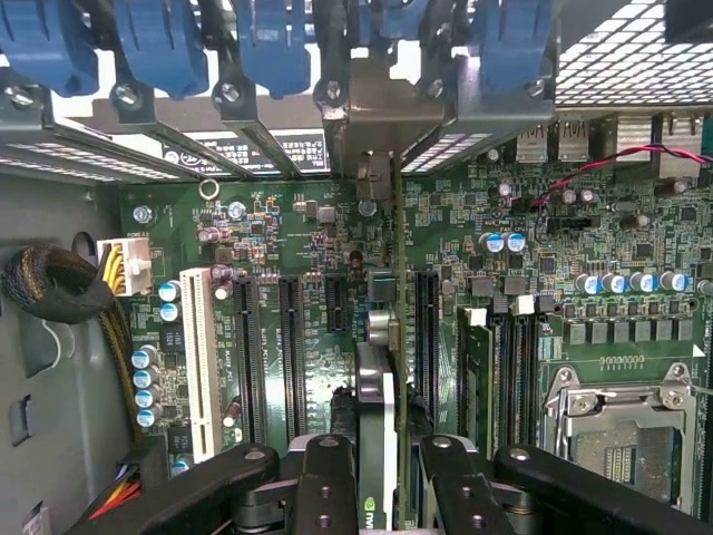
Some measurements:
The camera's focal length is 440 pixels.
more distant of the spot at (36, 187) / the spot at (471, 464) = spot at (36, 187)
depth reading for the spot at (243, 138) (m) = 0.106
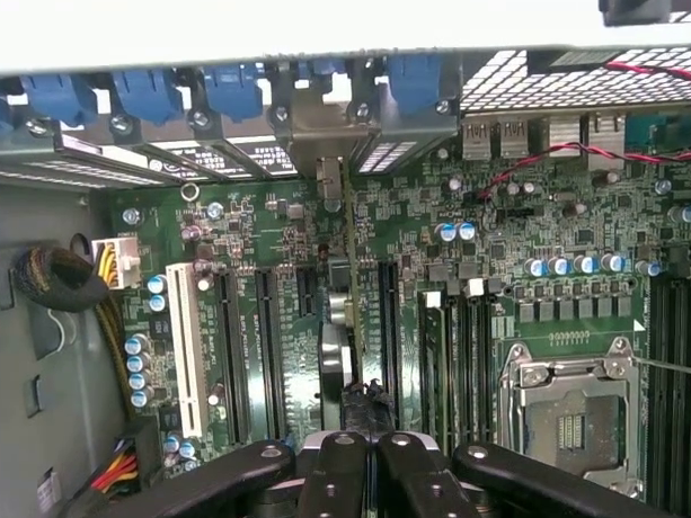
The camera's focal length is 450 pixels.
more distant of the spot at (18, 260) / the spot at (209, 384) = spot at (209, 384)
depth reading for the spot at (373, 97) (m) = 0.113
